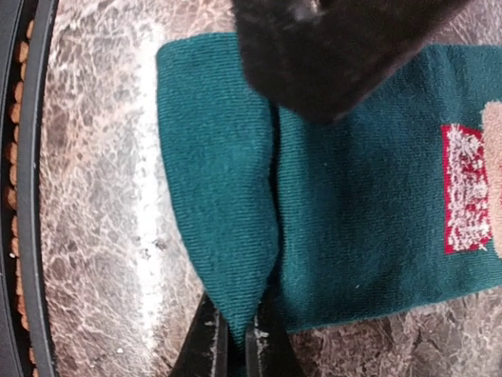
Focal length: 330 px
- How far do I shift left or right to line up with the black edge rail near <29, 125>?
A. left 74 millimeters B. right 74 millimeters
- A
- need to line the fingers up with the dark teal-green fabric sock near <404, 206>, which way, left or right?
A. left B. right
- B
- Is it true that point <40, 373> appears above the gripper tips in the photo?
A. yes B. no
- B
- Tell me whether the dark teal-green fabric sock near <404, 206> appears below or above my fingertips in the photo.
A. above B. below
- A
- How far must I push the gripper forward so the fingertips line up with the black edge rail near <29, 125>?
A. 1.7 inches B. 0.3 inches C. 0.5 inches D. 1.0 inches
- A
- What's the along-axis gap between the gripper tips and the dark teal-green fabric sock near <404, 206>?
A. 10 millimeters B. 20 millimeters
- B
